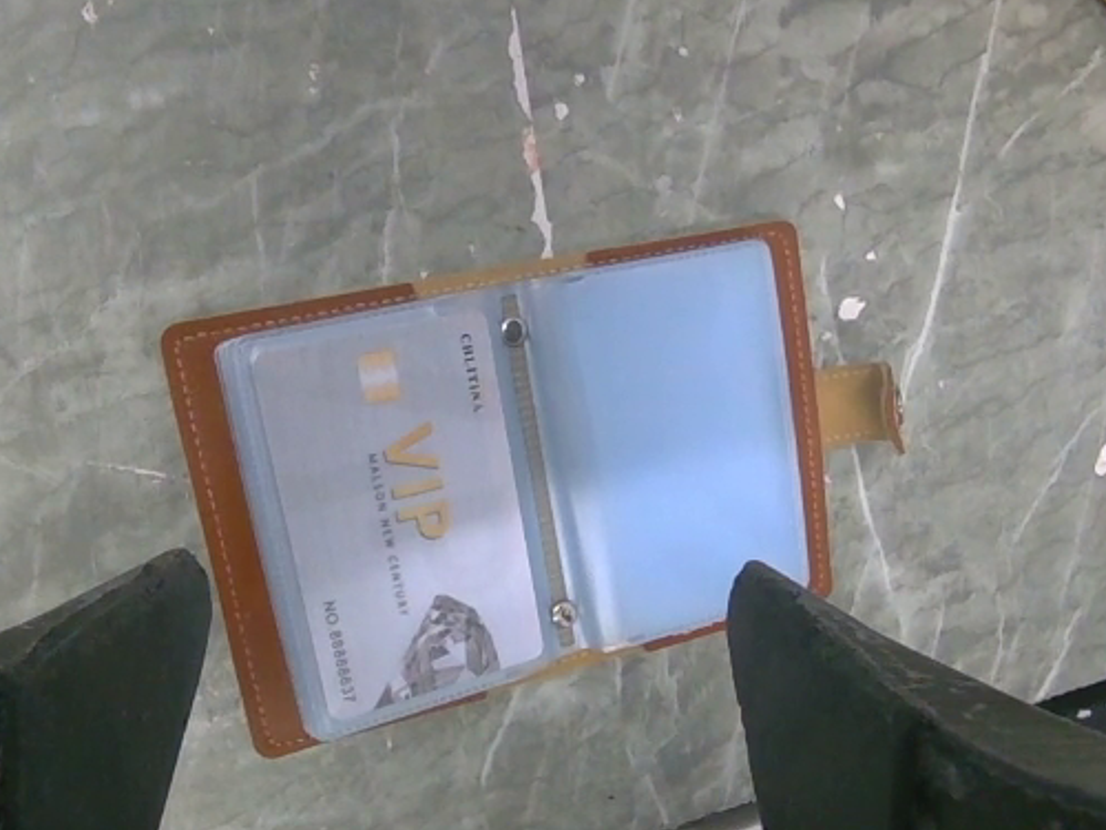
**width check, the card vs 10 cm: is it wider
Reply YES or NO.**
NO.

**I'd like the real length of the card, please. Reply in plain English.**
The estimated length of the card is 9 cm.

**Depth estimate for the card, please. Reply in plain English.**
The depth at the card is 21 cm.

